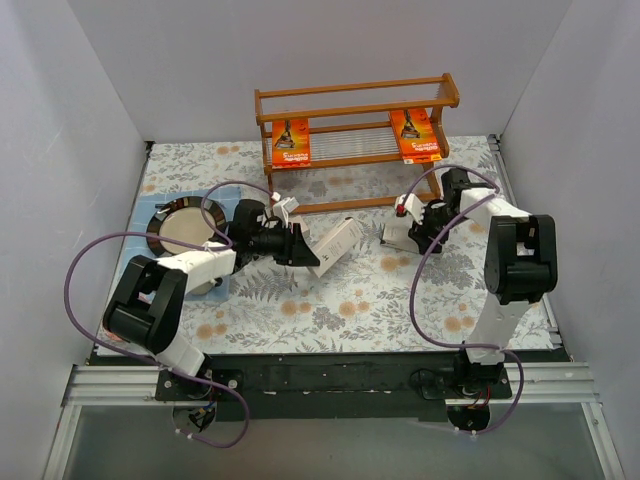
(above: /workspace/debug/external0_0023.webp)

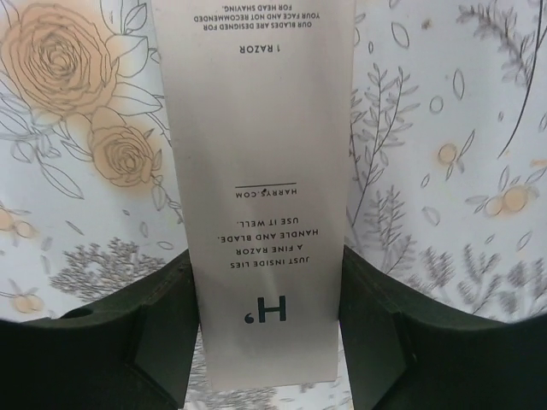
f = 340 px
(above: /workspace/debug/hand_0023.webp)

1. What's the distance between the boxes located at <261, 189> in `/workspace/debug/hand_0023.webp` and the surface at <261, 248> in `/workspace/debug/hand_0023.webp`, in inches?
0.8
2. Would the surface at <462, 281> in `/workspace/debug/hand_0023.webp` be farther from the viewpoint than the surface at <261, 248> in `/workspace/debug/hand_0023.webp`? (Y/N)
Y
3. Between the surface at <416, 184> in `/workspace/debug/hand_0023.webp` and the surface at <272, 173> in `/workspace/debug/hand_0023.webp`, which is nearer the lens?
surface at <272, 173> in `/workspace/debug/hand_0023.webp`
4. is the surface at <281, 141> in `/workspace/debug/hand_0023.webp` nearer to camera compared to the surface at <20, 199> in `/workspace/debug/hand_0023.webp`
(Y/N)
Y
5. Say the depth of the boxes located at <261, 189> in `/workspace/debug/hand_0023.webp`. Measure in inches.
4.2
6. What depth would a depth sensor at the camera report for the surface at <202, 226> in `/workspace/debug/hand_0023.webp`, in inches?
4.3
